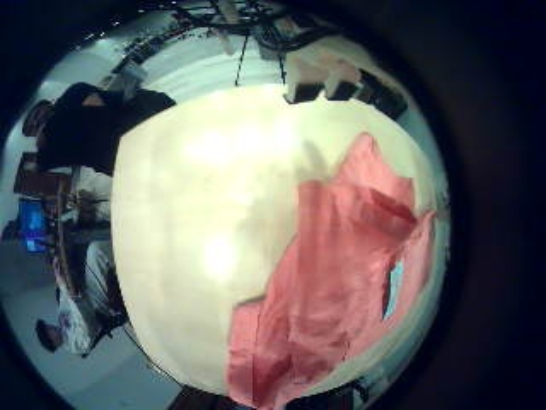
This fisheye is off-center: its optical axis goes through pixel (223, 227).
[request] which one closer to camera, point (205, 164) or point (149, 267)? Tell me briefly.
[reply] Should be point (205, 164).
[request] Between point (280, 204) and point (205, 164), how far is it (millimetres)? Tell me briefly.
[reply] approx 112 mm
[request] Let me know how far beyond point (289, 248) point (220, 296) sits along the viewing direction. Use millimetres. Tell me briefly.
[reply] 36 mm farther.
